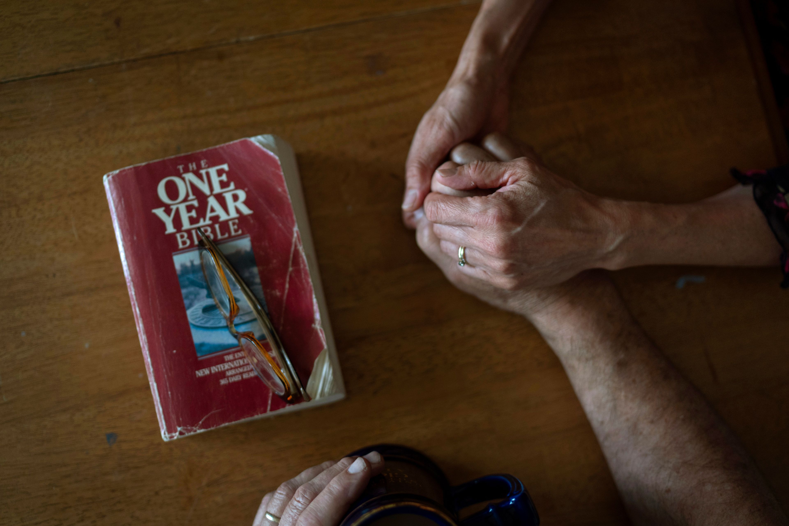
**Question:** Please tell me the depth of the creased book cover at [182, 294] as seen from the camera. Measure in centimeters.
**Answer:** about 38.5 cm

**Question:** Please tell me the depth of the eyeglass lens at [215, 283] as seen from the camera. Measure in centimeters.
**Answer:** about 38.1 cm

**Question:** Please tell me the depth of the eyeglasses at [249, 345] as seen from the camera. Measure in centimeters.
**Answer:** about 37.5 cm

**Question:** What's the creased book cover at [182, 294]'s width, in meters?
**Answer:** about 0.138 m

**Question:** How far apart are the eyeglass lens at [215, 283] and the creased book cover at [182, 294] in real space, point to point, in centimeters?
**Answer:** about 2.7 cm

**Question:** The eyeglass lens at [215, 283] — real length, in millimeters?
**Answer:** about 52 mm

